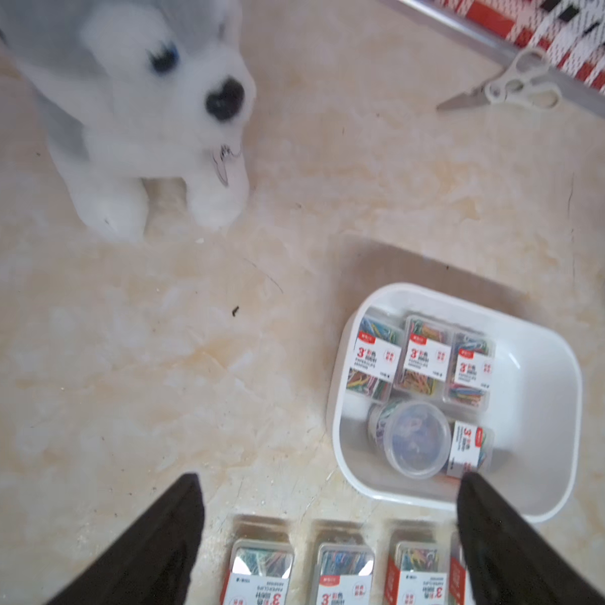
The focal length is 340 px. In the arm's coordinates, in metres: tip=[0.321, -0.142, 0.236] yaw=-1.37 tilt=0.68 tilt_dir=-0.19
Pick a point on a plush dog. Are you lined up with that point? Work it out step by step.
Plush dog: pixel (136, 72)
Going straight down, the gripper lands at: (253, 397)
Error right in the image ≈ -0.069 m
Error up in the image ≈ 0.145 m
Image right, in the arm's axes = (cos(yaw), sin(yaw)) = (cos(-1.37), sin(-1.37)) = (0.199, -0.980)
Image up, in the arm's axes = (-sin(yaw), cos(yaw)) = (0.980, 0.199)
Move = error right × image right + error up × image up = -0.069 × (0.199, -0.980) + 0.145 × (0.980, 0.199) = (0.128, 0.096) m
Target = tip + move = (0.321, -0.142) + (0.128, 0.096) = (0.449, -0.046) m
Distance to move = √(0.128² + 0.096²) = 0.160 m
Lined up (within 0.02 m)? 0.160 ≥ 0.02, so no
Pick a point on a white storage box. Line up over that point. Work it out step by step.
White storage box: pixel (532, 414)
Going straight down, the gripper lands at: (253, 397)
Error right in the image ≈ 0.295 m
Error up in the image ≈ -0.025 m
Image right, in the arm's axes = (cos(yaw), sin(yaw)) = (cos(-1.37), sin(-1.37)) = (0.199, -0.980)
Image up, in the arm's axes = (-sin(yaw), cos(yaw)) = (0.980, 0.199)
Move = error right × image right + error up × image up = 0.295 × (0.199, -0.980) + (-0.025) × (0.980, 0.199) = (0.034, -0.294) m
Target = tip + move = (0.321, -0.142) + (0.034, -0.294) = (0.355, -0.436) m
Distance to move = √(0.034² + (-0.294)²) = 0.296 m
Lined up before moving (within 0.02 m)? 0.296 ≥ 0.02, so no
